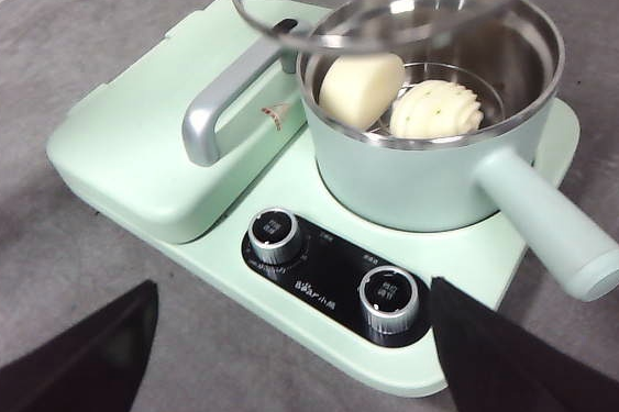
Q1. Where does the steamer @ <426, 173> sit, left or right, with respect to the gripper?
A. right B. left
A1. A

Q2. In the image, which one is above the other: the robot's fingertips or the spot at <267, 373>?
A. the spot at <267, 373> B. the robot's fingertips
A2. B

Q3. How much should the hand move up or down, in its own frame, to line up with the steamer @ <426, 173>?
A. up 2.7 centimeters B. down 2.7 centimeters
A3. B

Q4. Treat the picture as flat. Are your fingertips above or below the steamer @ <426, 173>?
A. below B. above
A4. A

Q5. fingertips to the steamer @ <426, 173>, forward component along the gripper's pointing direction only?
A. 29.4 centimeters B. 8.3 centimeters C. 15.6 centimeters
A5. C

